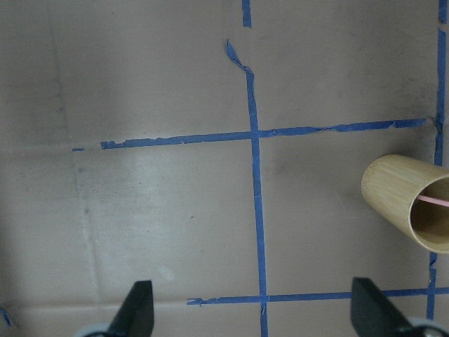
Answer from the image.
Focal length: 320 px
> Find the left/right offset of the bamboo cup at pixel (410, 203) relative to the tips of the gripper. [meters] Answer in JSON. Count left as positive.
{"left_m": -0.16}
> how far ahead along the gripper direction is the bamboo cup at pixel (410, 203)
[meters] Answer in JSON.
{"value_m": 0.15}
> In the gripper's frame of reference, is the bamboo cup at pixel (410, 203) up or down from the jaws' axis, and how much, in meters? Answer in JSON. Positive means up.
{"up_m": 0.01}
